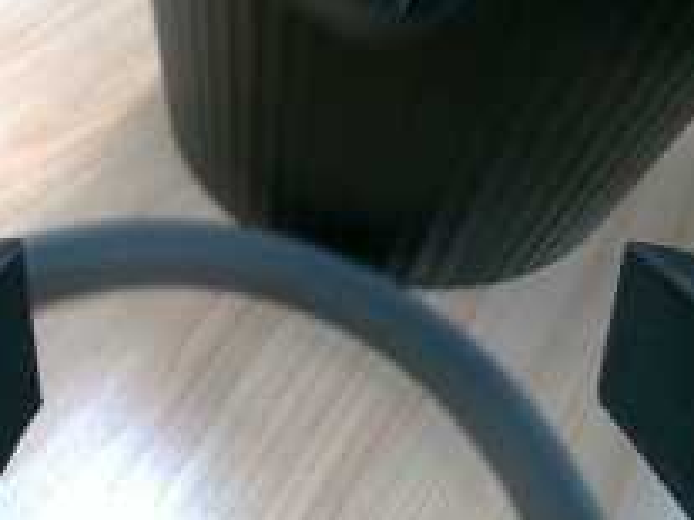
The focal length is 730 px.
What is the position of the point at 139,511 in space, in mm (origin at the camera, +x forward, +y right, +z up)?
(204, -61, -73)

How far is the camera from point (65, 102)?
0.961ft

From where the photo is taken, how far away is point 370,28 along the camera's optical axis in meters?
0.177

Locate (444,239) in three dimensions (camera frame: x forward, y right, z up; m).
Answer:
(0.242, 0.031, 0.006)

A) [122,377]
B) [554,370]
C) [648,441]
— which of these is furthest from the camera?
[554,370]

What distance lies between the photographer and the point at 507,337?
25.9cm

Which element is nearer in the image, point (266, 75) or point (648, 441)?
point (648, 441)

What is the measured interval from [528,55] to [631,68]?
0.097 feet

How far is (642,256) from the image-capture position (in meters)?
0.099

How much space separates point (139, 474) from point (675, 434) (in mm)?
162

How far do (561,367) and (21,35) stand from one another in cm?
26.3

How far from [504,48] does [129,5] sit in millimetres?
219

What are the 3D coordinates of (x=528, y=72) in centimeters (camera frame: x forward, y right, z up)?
(18.4, 4.3, 4.5)

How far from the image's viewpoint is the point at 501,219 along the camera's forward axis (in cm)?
23.6

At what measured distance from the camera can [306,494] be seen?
0.215 m

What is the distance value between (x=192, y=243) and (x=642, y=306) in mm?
177

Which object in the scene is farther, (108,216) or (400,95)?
(108,216)

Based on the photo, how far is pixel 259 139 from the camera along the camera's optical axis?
22.8 centimetres

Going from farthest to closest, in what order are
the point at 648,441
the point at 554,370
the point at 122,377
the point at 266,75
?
the point at 554,370, the point at 122,377, the point at 266,75, the point at 648,441

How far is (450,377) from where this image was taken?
0.784 ft

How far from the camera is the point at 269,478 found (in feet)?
0.710

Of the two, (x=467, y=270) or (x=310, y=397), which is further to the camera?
(x=467, y=270)

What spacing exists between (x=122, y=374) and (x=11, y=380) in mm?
141
